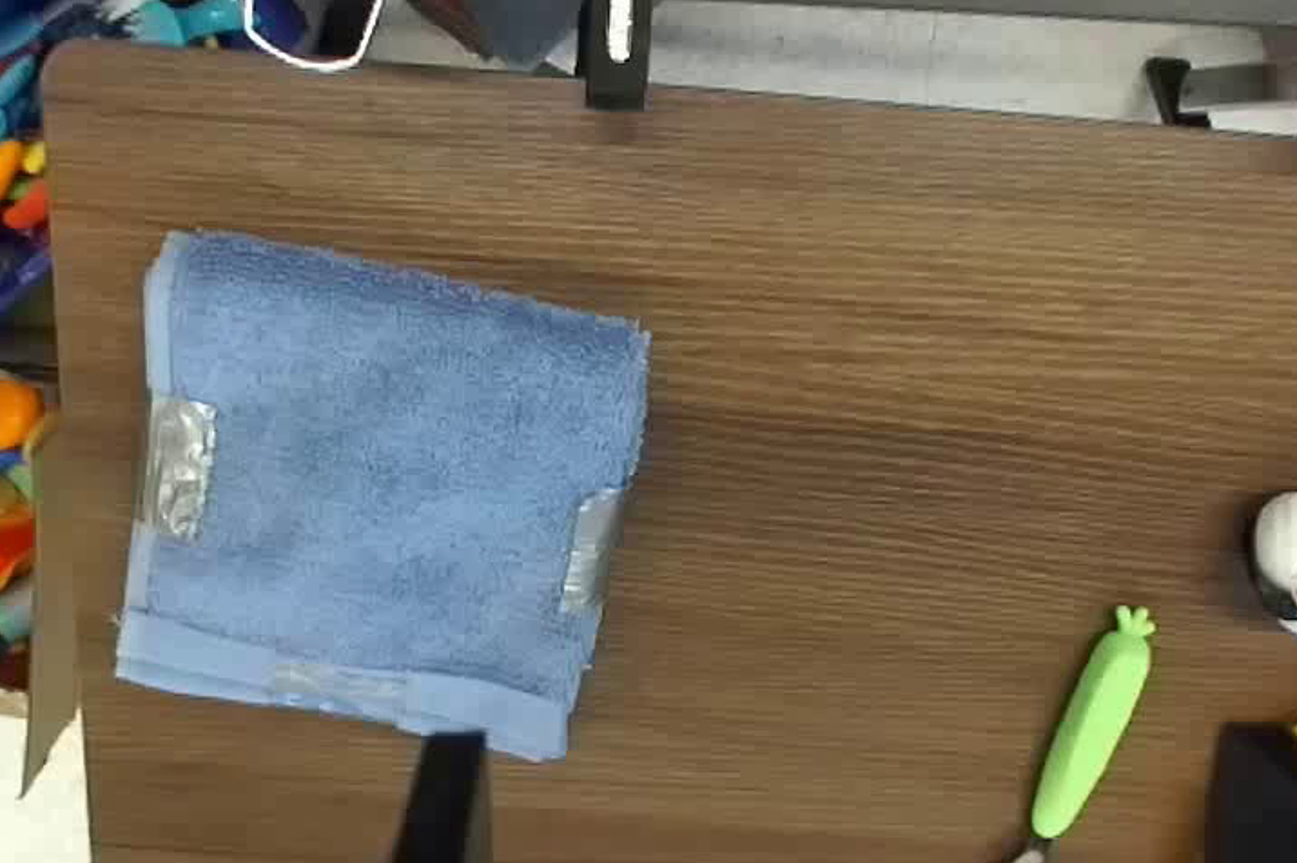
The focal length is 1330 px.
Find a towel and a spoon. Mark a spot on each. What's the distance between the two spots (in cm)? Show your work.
Towel: at (389, 495), depth ~ 48.0 cm
Spoon: at (1087, 751), depth ~ 51.1 cm
Gap across the image ~ 27.9 cm
Depth gap = 51.1 - 48.0 = 3.1 cm
Distance = sqrt(gap across the image**2 + depth gap**2) = sqrt(27.9**2 + 3.1**2) = 28.1 cm
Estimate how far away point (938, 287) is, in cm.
46.1
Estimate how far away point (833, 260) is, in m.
0.458
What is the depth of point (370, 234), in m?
0.454
